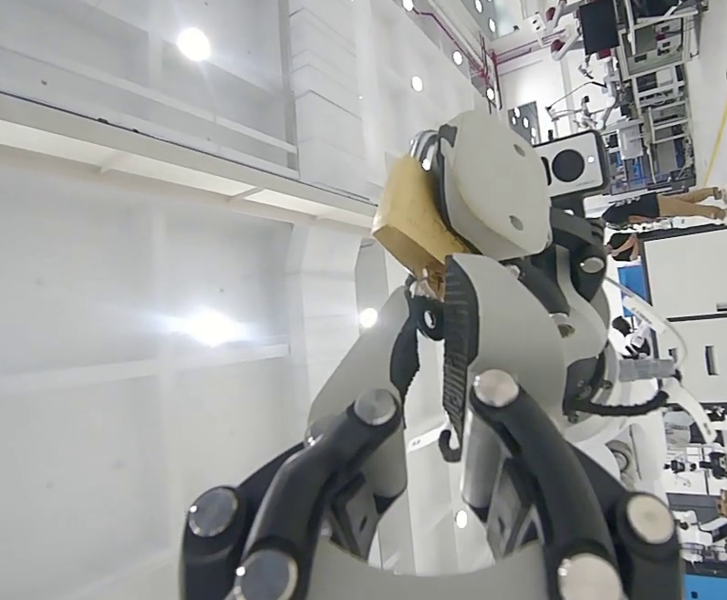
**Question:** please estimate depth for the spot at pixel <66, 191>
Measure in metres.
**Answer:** 3.68 meters.

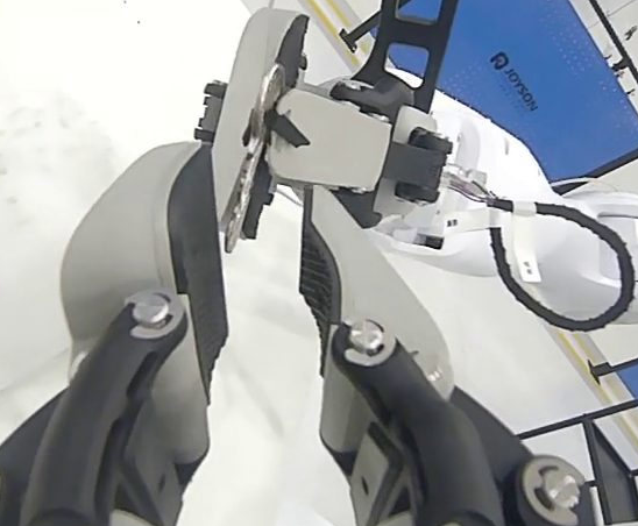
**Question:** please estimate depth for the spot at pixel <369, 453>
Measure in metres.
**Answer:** 0.08 meters.

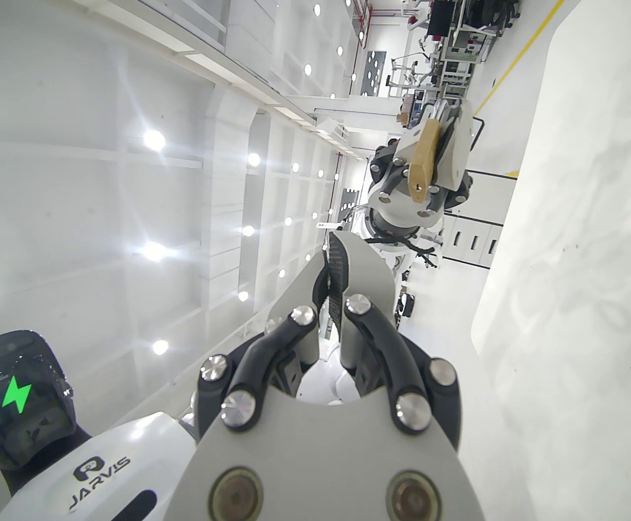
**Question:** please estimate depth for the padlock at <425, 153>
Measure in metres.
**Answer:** 0.13 meters.

